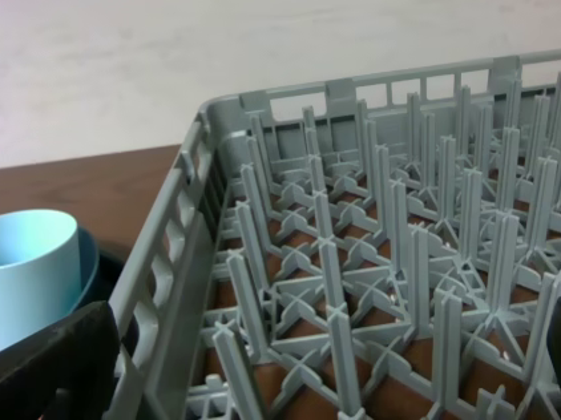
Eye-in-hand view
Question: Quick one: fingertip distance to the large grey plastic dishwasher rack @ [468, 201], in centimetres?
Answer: 24.8 centimetres

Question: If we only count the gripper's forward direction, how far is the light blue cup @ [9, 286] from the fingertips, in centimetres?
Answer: 13.6 centimetres

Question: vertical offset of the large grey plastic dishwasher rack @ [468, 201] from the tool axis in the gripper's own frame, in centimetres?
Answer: down: 7.7 centimetres

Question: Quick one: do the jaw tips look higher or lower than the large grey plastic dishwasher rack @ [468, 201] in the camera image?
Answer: lower

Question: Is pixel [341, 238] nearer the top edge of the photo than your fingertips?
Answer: yes

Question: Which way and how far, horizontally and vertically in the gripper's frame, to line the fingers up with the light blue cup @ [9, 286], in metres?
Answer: left: 0.196 metres; down: 0.097 metres

